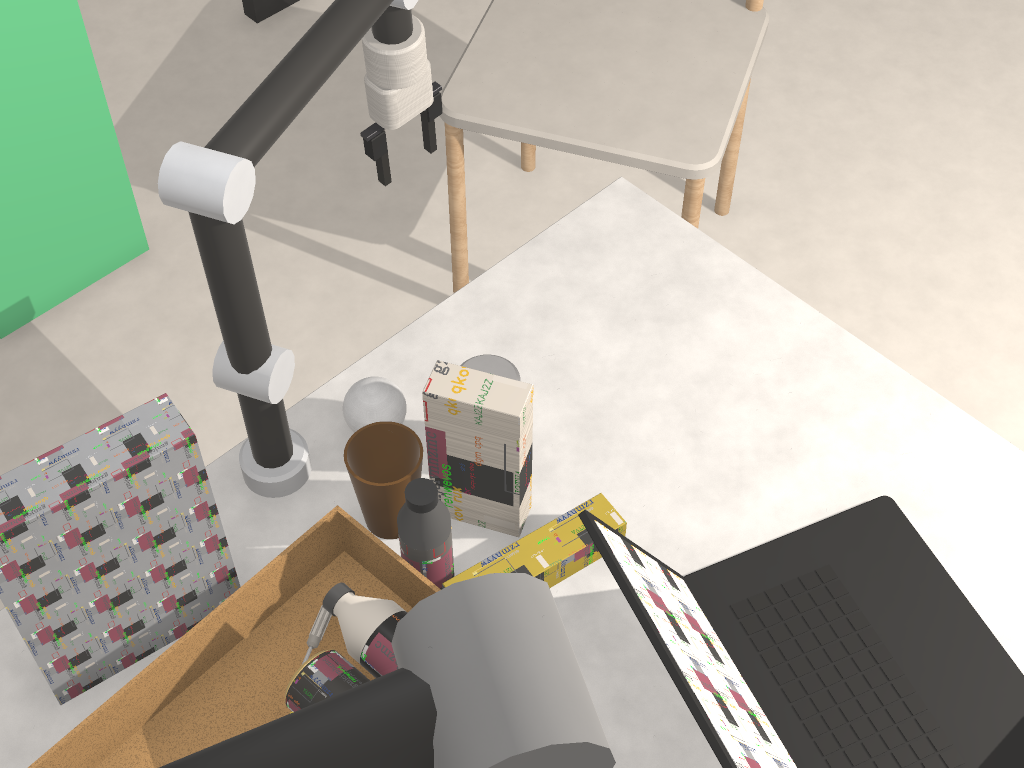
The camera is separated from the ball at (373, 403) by 4.8 feet.
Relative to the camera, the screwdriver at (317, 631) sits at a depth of 4.4 feet.
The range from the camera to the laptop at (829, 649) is 4.4 feet.
